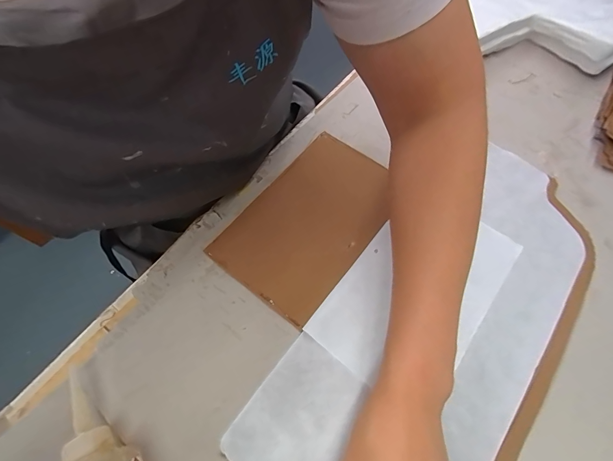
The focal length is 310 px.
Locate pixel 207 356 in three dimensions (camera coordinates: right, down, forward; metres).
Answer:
(-0.089, 0.113, 0.277)

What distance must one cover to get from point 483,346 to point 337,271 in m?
0.15

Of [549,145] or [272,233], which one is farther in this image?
[549,145]

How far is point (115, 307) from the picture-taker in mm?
297

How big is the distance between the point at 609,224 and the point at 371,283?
268mm

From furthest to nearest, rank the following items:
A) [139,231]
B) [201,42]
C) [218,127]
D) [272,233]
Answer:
[139,231]
[272,233]
[218,127]
[201,42]

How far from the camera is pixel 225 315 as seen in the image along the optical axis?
29.3cm

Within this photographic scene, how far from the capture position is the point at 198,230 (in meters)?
0.33

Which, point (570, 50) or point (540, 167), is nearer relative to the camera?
point (540, 167)

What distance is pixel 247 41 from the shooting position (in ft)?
0.64

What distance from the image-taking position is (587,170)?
0.36m

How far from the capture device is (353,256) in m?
0.31

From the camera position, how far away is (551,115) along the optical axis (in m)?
0.39

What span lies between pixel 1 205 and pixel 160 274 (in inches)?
5.54

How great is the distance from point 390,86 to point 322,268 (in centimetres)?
17.0

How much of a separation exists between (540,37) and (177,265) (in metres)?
0.58

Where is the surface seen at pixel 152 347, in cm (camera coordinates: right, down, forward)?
(-13.9, 10.5, 27.7)

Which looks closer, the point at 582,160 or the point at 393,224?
the point at 393,224

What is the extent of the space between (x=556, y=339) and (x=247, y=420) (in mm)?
285

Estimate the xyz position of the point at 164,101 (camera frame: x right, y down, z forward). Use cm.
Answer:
(-9.3, -8.4, 20.1)

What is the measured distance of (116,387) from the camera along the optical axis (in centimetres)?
26.1

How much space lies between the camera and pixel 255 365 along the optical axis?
0.27 meters

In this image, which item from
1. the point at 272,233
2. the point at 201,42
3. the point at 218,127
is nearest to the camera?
the point at 201,42
